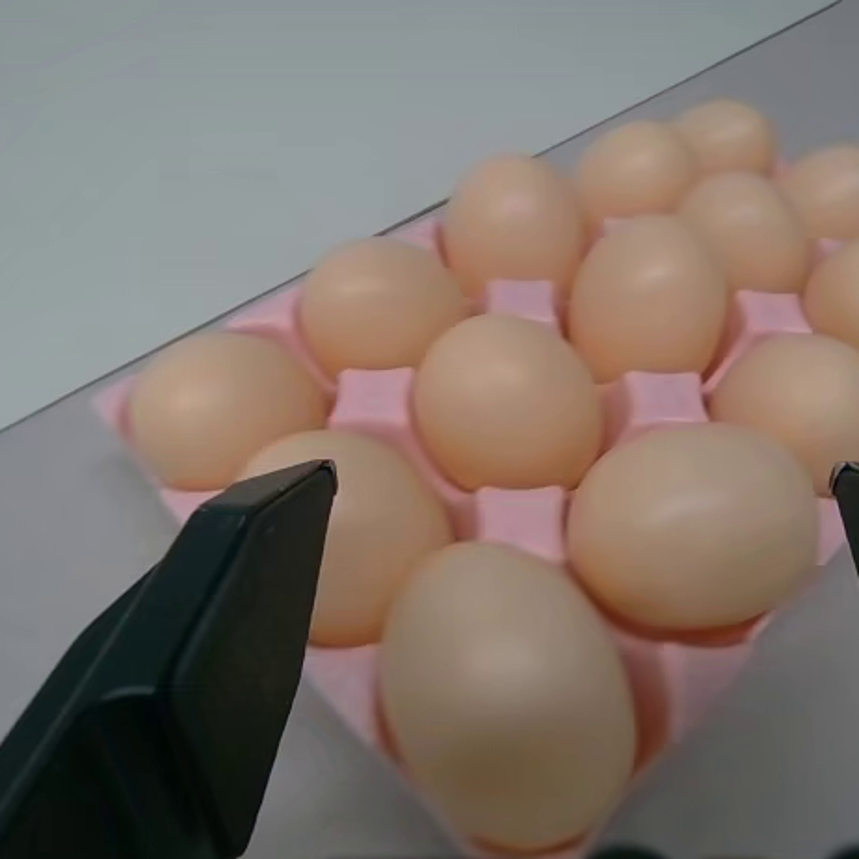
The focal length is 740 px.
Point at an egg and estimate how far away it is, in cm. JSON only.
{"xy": [504, 688], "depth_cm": 11.2}
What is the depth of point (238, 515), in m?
0.076
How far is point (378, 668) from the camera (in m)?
0.125
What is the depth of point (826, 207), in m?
0.221
